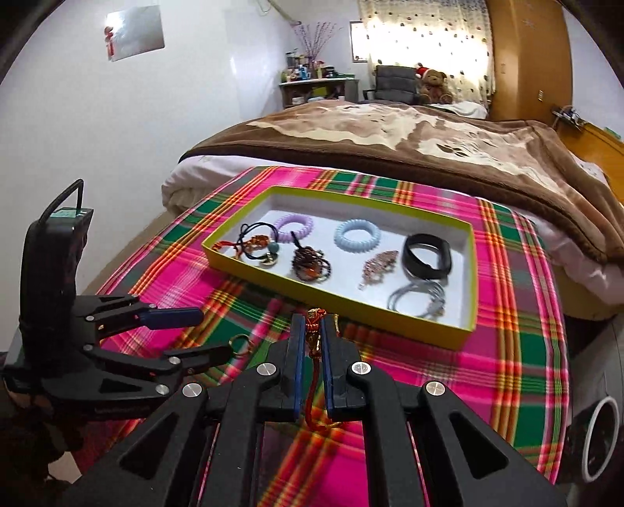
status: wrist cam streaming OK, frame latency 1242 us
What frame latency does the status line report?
1242 us

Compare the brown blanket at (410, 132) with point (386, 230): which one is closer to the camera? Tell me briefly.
Point (386, 230), it seems.

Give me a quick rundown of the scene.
A bedroom with a small table in front of a bed, covered in a bright plaid cloth. An open shallow box on the table holds bracelets and hair ties, and black gripper hardware fills the foreground. Behind it are a patterned bedspread, a desk chair, a teddy bear and a curtained window.

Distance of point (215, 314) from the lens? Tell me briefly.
Point (215, 314) sits about 22 cm away.

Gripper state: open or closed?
The front gripper's jaws are nearly closed, with a reddish-brown cord between them.

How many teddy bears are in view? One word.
One

